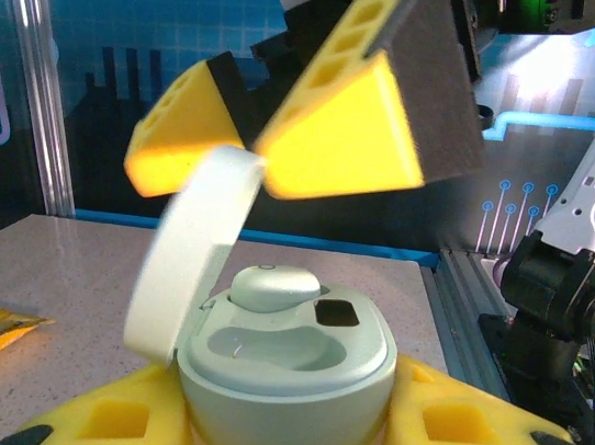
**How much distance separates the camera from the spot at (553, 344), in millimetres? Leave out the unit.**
417

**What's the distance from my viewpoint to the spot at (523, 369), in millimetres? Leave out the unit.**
442

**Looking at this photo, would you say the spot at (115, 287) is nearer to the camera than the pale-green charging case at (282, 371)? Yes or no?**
No.

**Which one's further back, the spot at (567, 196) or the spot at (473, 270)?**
spot at (473, 270)

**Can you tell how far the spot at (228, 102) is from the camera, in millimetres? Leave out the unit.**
193

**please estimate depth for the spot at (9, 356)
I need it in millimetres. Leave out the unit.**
426

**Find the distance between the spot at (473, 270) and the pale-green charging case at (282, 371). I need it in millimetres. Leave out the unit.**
685

